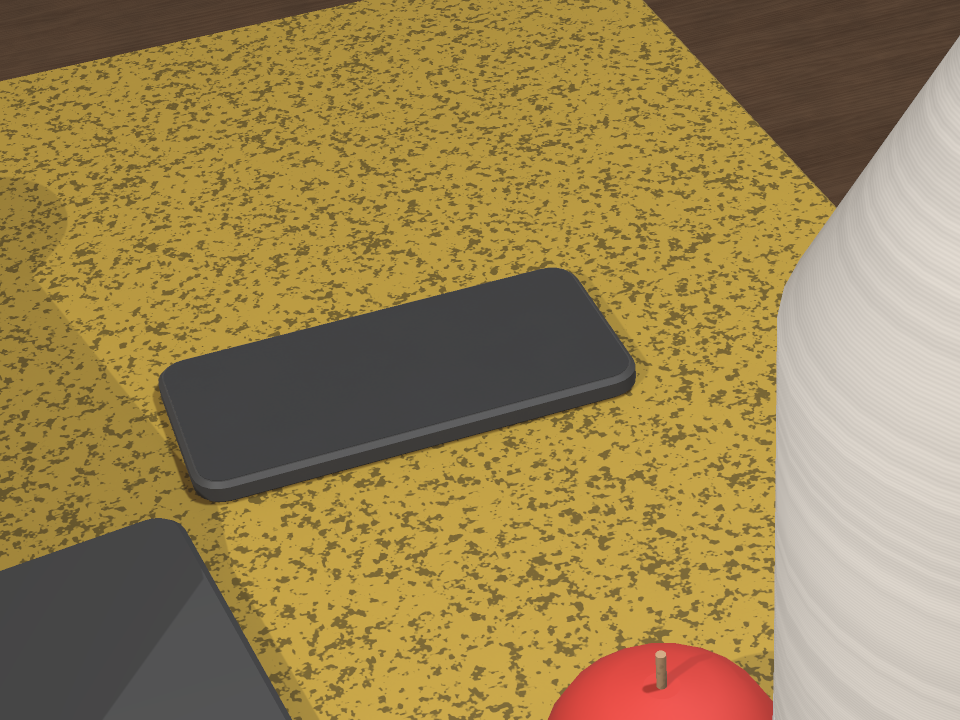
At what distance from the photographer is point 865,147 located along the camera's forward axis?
2.02 metres

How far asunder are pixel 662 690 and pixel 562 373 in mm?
196

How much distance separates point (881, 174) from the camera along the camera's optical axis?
11.19 inches

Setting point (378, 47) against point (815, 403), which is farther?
point (378, 47)

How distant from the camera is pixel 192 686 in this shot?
56.4 centimetres

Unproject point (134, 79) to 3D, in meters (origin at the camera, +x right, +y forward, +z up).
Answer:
(-0.143, 0.868, 0.116)

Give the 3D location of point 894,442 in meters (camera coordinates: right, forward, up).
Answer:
(0.054, 0.274, -0.011)

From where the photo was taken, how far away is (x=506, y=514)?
0.63 metres

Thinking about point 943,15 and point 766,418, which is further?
point 943,15

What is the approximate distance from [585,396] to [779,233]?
11.8cm

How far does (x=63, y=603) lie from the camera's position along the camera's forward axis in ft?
1.95

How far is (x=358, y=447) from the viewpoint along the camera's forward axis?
648 mm

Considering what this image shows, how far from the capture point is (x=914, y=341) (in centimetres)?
27.1

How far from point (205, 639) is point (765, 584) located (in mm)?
158

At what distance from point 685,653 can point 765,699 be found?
22 mm

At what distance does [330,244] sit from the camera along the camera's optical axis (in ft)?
2.48

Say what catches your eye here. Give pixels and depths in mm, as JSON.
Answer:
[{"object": "phone", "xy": [391, 382], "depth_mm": 673}]

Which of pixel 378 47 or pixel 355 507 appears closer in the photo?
pixel 355 507
